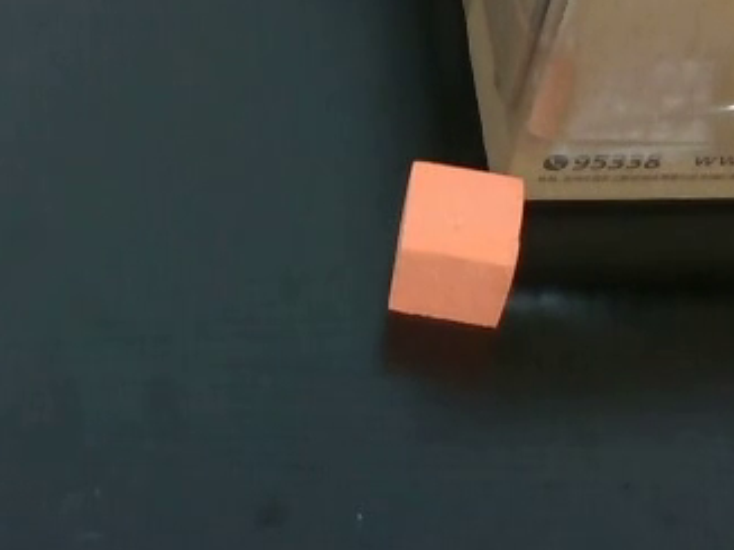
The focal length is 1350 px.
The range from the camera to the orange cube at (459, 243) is 42.2 cm.
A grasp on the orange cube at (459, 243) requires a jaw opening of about 3.7 cm.
